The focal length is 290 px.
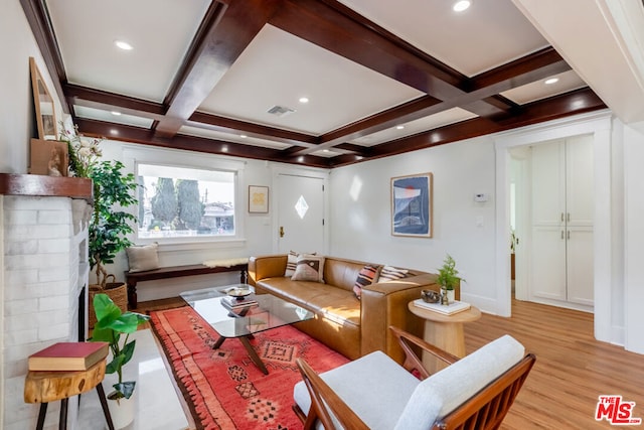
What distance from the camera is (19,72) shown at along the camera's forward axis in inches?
58.0

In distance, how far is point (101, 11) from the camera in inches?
69.7

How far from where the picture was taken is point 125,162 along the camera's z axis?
408 centimetres

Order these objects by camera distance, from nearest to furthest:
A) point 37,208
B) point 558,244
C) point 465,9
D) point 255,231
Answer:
point 37,208
point 465,9
point 558,244
point 255,231

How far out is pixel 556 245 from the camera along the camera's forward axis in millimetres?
4195

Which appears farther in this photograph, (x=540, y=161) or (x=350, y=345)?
(x=540, y=161)

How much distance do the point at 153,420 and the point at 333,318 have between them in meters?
1.43

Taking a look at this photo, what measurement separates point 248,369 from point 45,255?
159 cm

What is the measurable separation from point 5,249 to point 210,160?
3.77 metres

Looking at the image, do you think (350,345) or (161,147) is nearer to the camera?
(350,345)

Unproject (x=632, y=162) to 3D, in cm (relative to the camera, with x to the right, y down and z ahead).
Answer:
(283, -48, 266)

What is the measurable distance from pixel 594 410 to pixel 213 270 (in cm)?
435

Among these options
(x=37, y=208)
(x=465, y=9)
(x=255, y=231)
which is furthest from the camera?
(x=255, y=231)

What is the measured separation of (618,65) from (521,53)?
0.63 metres

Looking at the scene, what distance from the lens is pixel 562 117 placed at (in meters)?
3.09

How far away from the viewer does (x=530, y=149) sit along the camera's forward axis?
4434 mm

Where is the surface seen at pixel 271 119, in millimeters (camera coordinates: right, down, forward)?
(-642, -1208, 3691)

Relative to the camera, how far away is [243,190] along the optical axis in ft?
16.8

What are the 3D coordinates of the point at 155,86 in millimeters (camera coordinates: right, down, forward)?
(-1570, -1214, 2754)

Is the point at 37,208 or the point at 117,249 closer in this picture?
the point at 37,208

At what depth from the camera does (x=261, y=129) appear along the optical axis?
396 cm

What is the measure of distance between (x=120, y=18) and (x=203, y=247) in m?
3.45

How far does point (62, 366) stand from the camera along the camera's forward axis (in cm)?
113
